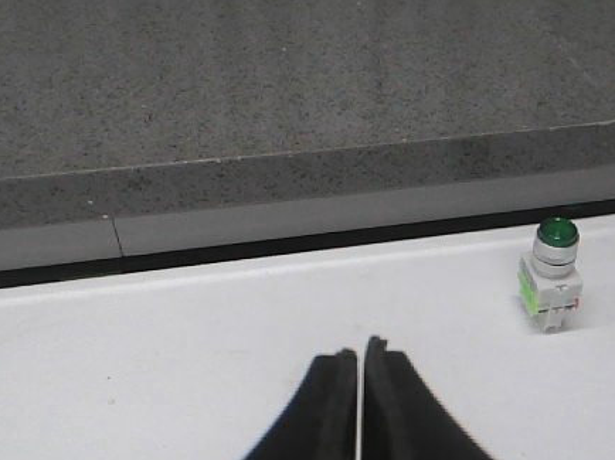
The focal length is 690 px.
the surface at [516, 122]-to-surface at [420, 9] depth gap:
16.7 centimeters.
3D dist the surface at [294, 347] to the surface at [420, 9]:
36.5 centimeters.
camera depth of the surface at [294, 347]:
46.7 centimeters.
